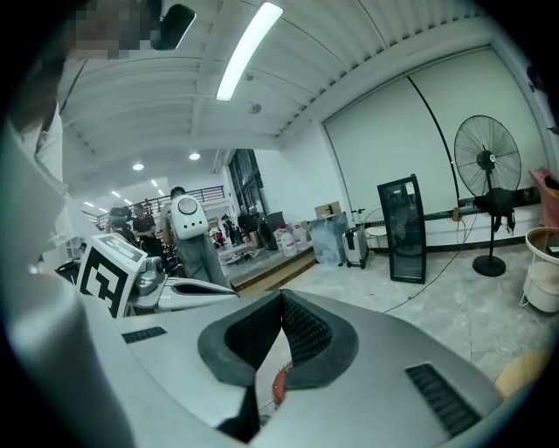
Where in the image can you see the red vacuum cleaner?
[278, 385]

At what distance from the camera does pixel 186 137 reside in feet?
6.04

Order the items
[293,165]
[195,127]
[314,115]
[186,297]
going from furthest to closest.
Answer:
1. [293,165]
2. [314,115]
3. [195,127]
4. [186,297]

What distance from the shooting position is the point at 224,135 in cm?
227.8

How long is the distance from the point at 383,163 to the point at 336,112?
1.34 m

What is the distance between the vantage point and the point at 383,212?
3.724 feet

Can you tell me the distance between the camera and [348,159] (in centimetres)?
213.7

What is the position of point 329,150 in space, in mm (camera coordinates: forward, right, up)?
(2242, 934, 1445)

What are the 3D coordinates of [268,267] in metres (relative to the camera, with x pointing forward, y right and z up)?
(2.348, -0.225, -0.748)

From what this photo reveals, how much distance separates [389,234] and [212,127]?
3.24 m

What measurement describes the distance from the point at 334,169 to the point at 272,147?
5.540ft

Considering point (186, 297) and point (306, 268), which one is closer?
point (186, 297)

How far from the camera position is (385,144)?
5.124 ft

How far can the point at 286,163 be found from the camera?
3.20 metres

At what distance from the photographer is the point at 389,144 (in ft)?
4.98

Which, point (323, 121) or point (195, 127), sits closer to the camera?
point (195, 127)

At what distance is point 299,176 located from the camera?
117.67 inches

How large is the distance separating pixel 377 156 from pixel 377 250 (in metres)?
1.57
